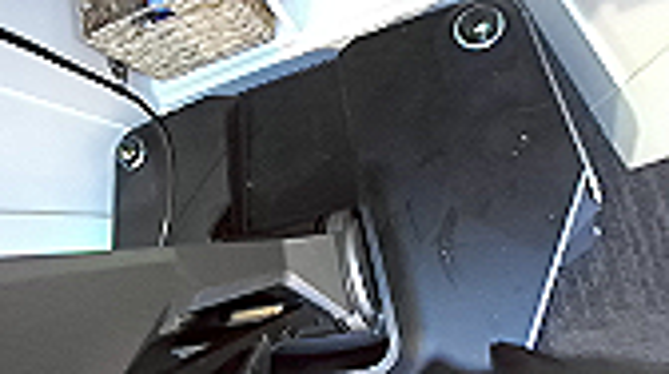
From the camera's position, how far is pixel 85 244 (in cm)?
60.1

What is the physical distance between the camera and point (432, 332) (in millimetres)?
369

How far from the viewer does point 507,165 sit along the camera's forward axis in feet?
1.241

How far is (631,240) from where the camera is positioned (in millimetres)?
562

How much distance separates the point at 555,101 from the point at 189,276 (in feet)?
1.317

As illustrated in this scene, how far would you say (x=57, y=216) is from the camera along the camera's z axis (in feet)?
1.895

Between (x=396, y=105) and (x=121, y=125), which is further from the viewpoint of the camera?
(x=121, y=125)

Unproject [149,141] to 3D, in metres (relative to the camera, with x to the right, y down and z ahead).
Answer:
(-0.290, -0.081, 0.572)

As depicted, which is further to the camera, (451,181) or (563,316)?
(563,316)

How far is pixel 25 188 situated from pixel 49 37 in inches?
10.95

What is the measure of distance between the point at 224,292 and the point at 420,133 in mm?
310

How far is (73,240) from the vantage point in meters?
0.591

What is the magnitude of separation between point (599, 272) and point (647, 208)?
0.417 feet

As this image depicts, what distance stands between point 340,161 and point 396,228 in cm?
12.8

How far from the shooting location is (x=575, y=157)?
35.7cm

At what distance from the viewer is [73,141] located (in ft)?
2.020

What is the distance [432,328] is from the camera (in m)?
0.370

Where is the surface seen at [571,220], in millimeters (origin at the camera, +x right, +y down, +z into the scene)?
(246, 30, 345)

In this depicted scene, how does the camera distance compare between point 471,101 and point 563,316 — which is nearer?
point 471,101

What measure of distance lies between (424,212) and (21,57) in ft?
2.192

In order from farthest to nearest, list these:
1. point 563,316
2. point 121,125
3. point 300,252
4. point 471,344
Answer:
point 121,125 > point 563,316 > point 471,344 > point 300,252

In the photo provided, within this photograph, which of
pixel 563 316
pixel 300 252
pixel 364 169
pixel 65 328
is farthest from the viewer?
pixel 563 316

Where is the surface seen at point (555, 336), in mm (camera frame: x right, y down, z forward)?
(389, 246, 582)
